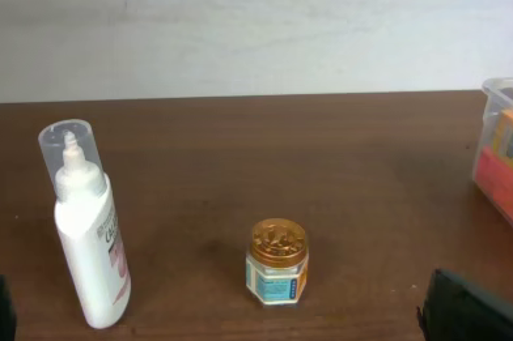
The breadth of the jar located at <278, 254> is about 4.1 cm.
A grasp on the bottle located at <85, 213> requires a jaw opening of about 3.3 cm.
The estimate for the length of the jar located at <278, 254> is 5.9 cm.
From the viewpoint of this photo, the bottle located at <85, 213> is 24.0 cm away.
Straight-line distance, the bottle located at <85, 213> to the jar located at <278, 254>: 12.5 cm.
